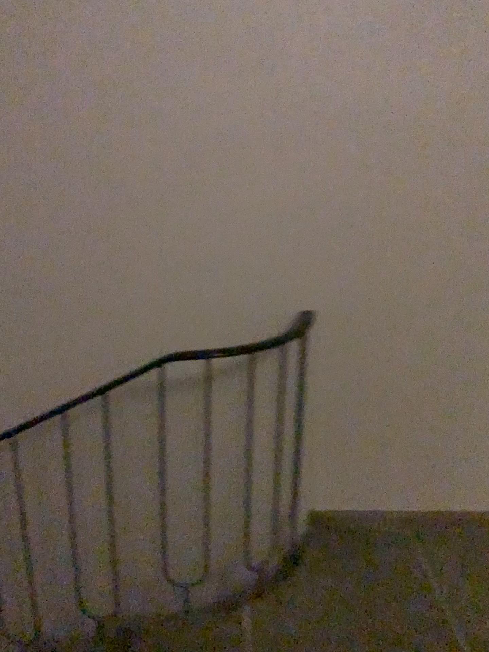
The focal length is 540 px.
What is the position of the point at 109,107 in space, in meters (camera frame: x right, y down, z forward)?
(-0.43, -0.68, 1.75)

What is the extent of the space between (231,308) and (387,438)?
81 cm

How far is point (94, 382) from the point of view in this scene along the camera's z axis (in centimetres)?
205

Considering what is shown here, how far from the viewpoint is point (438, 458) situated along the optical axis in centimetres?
217

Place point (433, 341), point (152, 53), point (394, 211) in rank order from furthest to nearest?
point (433, 341)
point (394, 211)
point (152, 53)

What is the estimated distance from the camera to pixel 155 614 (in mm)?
1824

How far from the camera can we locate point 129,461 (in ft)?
7.07

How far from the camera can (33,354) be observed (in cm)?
200

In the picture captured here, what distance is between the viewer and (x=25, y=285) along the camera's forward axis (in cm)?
192

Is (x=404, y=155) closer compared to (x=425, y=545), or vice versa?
(x=404, y=155)

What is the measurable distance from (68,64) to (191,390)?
1181mm

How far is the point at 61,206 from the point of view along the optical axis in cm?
184

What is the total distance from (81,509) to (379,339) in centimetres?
136

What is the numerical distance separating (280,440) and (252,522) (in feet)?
1.31

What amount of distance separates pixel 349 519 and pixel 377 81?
1646mm

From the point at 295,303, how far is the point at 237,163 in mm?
531

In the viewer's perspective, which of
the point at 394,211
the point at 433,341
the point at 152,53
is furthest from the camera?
the point at 433,341

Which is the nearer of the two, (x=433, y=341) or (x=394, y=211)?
(x=394, y=211)

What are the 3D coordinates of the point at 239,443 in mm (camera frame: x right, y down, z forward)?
(-16, 487, 2129)

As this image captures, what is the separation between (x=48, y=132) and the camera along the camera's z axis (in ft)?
5.82

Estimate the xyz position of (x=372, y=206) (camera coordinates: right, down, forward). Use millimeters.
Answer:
(440, -386, 1862)

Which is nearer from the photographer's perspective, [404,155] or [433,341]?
[404,155]

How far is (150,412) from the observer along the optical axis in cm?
209
